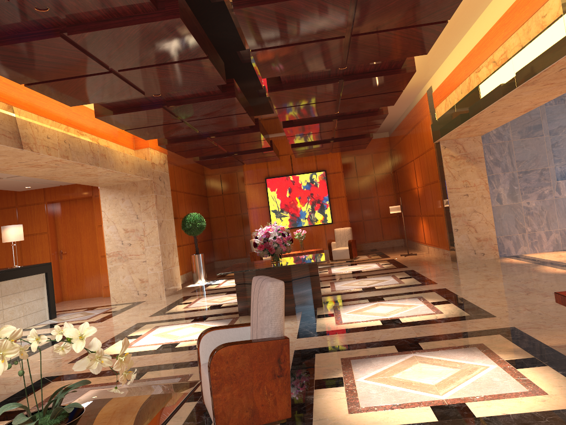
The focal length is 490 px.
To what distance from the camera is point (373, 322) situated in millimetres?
6043

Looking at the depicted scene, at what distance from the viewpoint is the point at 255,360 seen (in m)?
3.30

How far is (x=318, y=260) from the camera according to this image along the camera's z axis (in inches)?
282

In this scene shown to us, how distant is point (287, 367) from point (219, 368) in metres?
0.47

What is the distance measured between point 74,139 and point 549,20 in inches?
272

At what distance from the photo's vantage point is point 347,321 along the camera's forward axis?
20.7 ft

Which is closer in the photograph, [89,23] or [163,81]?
[89,23]

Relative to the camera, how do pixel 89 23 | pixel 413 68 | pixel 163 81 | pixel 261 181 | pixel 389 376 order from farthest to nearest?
pixel 261 181 → pixel 413 68 → pixel 163 81 → pixel 89 23 → pixel 389 376

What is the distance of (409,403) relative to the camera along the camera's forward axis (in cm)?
344

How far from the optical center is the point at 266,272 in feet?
23.7

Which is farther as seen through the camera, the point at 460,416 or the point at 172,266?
the point at 172,266

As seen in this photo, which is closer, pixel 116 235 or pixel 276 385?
pixel 276 385

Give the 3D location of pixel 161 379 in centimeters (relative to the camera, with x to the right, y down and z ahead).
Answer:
(-119, 181, 477)

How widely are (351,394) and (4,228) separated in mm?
8260

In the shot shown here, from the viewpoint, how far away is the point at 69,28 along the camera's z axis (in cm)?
444

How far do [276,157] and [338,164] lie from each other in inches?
97.9

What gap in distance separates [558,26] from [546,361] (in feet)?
11.4

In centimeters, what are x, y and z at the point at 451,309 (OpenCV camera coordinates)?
(216, 149, 627)

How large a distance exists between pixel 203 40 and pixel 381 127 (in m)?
12.3

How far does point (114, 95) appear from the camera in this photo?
640cm

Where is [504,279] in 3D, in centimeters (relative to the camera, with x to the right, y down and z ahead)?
(362, 141, 800)

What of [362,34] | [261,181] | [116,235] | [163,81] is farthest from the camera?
[261,181]

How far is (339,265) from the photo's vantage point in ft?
44.4
